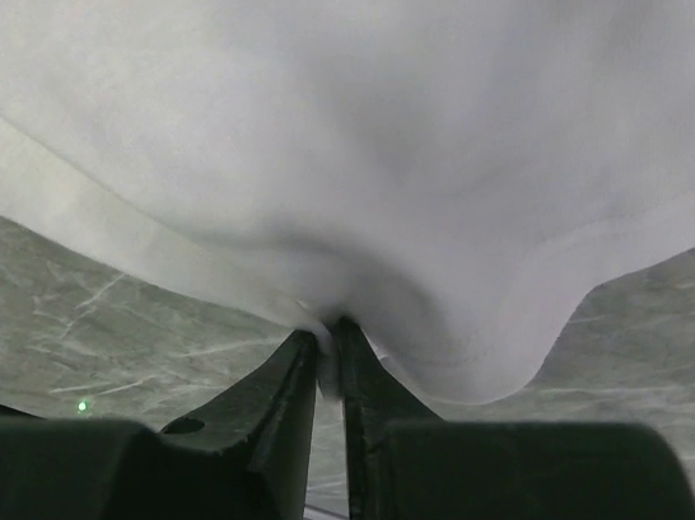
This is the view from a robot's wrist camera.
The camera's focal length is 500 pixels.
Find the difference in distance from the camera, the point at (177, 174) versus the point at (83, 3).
2.5 centimeters
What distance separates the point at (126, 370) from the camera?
16.5 centimeters
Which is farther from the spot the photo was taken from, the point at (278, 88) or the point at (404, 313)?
The point at (404, 313)
